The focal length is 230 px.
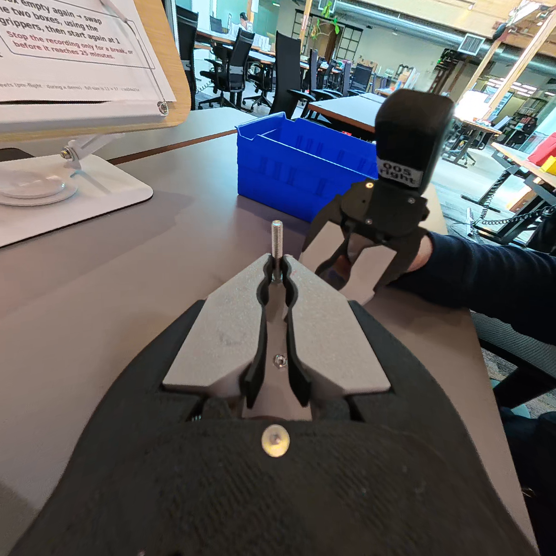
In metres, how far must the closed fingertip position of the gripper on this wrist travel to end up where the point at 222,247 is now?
0.17

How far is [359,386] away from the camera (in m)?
0.06

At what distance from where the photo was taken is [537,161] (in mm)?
2300

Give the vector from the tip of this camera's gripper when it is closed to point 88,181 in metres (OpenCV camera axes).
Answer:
(-0.263, -0.120, 0.171)

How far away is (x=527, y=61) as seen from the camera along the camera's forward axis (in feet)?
15.56

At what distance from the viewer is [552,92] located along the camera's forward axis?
4924mm

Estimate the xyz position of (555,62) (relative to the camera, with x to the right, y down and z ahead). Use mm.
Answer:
(5821, -4515, 4892)

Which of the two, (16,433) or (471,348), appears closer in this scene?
(16,433)

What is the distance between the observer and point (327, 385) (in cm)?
6.5

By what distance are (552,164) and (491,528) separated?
10.671 ft

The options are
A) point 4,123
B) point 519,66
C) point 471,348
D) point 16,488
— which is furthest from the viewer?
point 519,66

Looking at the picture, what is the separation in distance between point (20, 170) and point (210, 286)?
1.004 feet

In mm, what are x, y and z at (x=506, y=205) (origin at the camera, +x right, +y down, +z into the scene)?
(3561, -1131, 3638)

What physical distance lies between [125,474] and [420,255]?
32.1cm

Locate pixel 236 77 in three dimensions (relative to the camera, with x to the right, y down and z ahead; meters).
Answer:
(-0.597, -2.864, 3.326)

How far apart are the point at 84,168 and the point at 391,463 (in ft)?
1.55

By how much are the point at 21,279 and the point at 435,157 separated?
1.156 ft

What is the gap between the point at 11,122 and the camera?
16.0 cm

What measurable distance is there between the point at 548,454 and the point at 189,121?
896 millimetres

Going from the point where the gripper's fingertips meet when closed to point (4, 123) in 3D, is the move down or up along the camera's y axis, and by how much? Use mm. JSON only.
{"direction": "up", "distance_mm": 90}

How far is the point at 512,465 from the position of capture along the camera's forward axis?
0.19 meters

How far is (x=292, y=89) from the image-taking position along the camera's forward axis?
208.9 centimetres

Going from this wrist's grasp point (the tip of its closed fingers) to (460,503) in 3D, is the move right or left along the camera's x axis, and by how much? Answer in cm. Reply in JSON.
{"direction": "right", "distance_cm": 3.3}

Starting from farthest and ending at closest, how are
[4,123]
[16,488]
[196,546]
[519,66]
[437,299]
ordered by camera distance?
[519,66], [437,299], [4,123], [16,488], [196,546]

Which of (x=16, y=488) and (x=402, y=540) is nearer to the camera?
(x=402, y=540)

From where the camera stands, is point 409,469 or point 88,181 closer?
point 409,469

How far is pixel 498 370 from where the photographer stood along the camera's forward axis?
4.258ft
